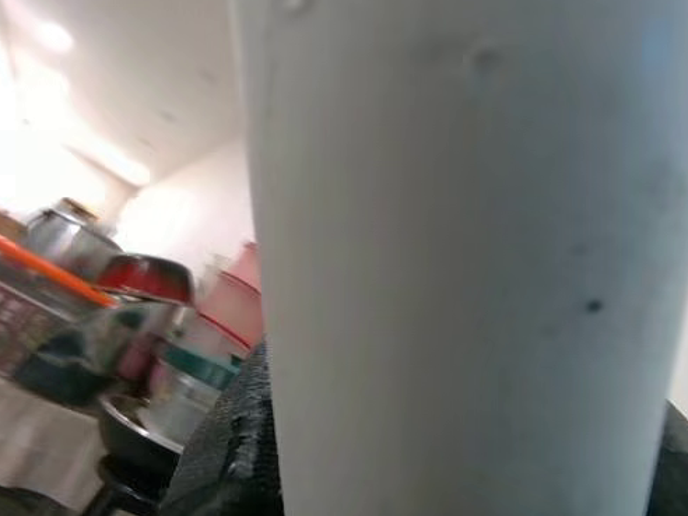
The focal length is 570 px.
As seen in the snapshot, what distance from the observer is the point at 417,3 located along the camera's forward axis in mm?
52

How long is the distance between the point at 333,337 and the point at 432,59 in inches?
1.20

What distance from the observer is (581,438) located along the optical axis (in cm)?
5.9

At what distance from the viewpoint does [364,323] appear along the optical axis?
60mm

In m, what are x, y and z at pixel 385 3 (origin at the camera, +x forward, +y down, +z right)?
(0.052, -0.023, 0.004)

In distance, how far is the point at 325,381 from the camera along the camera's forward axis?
2.55 inches

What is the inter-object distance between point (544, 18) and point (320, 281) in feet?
0.111

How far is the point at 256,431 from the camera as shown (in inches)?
2.74

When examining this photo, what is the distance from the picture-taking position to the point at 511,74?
2.04 inches

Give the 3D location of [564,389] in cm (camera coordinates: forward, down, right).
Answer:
(5.7, 1.3, 2.3)

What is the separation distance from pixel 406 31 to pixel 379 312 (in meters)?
0.027

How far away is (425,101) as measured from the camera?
0.053 meters

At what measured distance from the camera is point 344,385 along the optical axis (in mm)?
63

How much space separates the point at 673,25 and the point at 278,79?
0.128 feet

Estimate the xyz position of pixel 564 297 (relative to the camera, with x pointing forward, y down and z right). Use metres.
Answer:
(0.056, 0.004, 0.022)

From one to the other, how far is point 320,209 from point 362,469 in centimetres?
2.9

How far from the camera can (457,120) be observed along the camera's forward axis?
0.173 ft

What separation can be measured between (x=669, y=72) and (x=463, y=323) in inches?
1.25
